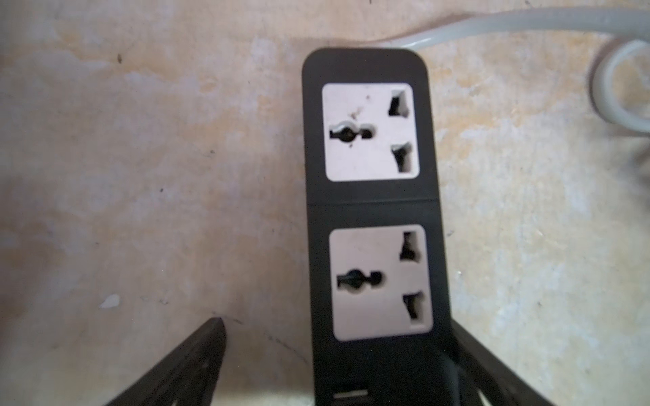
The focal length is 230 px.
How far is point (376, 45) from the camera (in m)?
0.12
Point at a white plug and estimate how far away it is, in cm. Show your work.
Pixel: (369, 112)
Edges: (368, 83), (372, 180)
Span in pixels = √((372 - 368)² + (180 - 83)²) = 97 px
True span ≈ 3.5 cm
Depth = focal length · true span / span in pixels = 230 · 3.5 / 97 = 8.3 cm
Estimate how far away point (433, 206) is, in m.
0.08
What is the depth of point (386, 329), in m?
0.08
